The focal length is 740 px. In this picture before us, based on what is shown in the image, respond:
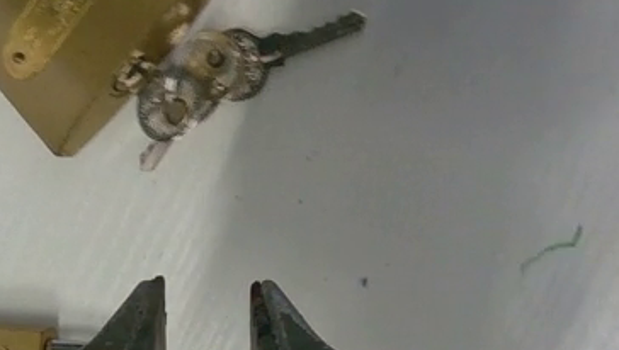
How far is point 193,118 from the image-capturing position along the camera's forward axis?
0.660 ft

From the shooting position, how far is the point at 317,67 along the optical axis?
0.196m

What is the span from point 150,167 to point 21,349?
0.067 metres

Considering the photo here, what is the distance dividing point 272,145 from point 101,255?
61 mm

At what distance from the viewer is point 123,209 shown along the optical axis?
8.18 inches

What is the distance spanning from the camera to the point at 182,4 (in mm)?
188

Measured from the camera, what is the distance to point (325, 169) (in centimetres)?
19.7

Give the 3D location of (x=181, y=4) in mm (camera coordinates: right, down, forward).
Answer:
(-33, -44, 187)

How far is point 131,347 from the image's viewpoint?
0.327ft

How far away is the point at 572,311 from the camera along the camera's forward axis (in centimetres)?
18.7

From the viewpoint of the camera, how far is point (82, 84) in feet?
0.627

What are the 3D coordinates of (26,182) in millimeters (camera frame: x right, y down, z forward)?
(-86, 2, 214)

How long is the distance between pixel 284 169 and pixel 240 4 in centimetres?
4.6

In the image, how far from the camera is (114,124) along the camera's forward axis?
0.679 ft

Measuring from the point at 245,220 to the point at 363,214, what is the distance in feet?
0.105

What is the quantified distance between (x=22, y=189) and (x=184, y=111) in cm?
5.8

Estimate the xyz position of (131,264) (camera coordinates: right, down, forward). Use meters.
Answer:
(-0.052, 0.026, 0.208)

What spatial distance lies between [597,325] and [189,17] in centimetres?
12.7
